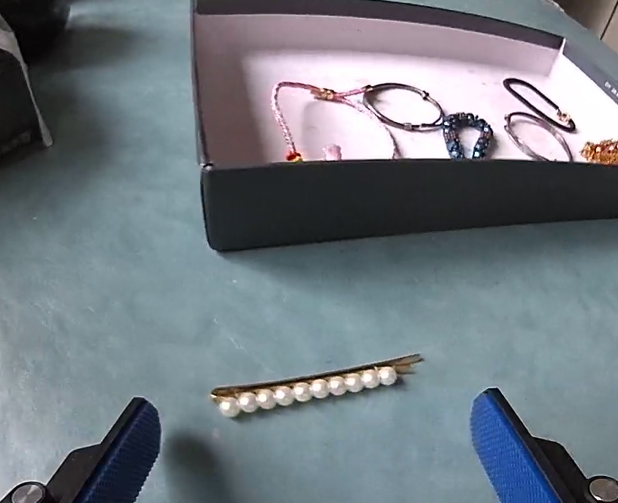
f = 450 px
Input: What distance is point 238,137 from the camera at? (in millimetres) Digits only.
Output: 206
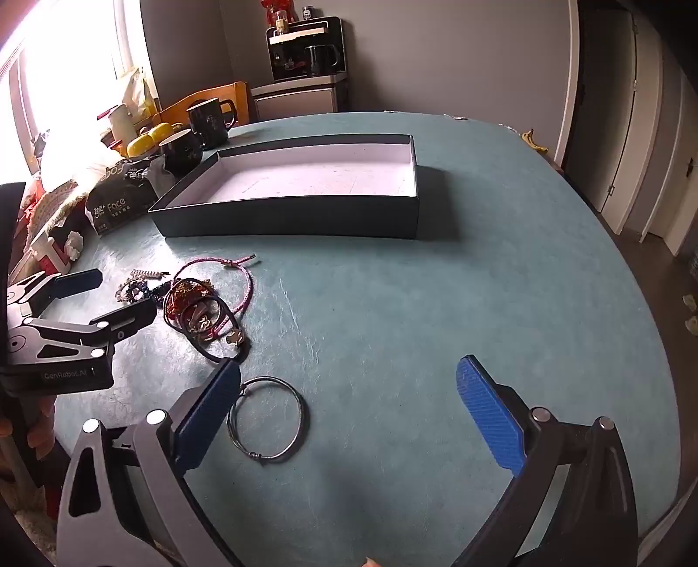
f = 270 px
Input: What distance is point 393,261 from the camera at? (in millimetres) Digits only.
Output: 205
